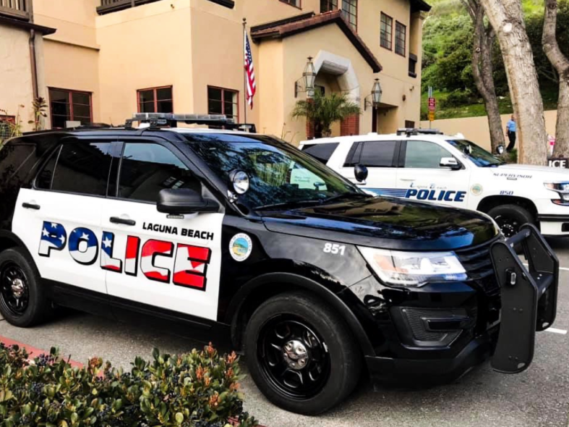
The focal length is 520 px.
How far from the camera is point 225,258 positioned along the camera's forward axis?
133 inches

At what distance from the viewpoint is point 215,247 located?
3437 mm

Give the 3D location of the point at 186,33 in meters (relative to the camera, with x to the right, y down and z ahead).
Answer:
(-2.32, -4.25, 12.24)

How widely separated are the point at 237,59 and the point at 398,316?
472 inches

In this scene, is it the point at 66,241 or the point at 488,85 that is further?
the point at 488,85

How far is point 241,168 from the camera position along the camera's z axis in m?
3.85

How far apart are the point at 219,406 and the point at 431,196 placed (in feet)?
23.1

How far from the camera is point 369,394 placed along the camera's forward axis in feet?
11.5

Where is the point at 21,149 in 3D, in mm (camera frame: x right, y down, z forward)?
(-2509, -610, 4905)

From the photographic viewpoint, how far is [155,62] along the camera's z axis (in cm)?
1295

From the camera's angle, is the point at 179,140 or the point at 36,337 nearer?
the point at 179,140

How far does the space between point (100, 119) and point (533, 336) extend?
1346 cm

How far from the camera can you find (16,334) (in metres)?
4.66

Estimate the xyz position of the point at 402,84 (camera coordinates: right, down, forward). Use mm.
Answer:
(5263, -5768, 23326)

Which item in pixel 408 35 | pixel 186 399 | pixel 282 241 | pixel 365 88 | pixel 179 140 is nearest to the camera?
pixel 186 399

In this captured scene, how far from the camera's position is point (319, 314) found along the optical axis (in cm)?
302

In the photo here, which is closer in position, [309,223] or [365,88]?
[309,223]

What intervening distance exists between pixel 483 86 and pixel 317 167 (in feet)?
56.0

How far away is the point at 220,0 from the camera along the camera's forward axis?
1293 cm

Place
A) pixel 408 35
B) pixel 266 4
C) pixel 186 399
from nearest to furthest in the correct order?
pixel 186 399
pixel 266 4
pixel 408 35

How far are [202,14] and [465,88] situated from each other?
2874 centimetres

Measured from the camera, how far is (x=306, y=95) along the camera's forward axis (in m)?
15.0

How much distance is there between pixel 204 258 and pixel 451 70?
1412 inches
